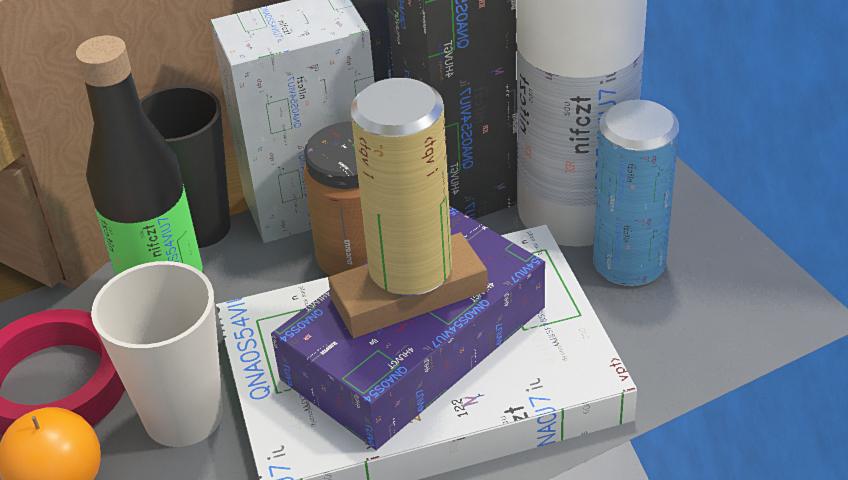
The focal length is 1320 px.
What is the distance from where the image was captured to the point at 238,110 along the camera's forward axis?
3.046 feet

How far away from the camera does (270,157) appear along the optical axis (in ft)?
3.15

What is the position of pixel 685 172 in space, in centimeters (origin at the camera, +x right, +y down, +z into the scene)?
(20.7, -5.4, 104.7)

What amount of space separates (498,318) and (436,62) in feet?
0.60

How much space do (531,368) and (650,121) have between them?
183 mm

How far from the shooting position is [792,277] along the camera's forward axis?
954 millimetres

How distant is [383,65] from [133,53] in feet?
0.64

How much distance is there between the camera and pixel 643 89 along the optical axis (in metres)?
1.55

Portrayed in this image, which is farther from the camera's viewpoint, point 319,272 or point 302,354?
point 319,272

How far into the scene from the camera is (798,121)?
1.17 metres

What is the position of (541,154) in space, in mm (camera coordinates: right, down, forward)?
(84, -61, 944)

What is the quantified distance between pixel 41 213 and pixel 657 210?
0.43 meters

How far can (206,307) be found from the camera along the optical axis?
0.84 m

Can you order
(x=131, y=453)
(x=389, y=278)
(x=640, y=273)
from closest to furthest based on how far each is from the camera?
(x=389, y=278), (x=131, y=453), (x=640, y=273)

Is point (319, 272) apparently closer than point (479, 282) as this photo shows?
No

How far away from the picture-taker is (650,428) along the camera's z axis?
86.0cm

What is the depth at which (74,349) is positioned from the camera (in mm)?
940
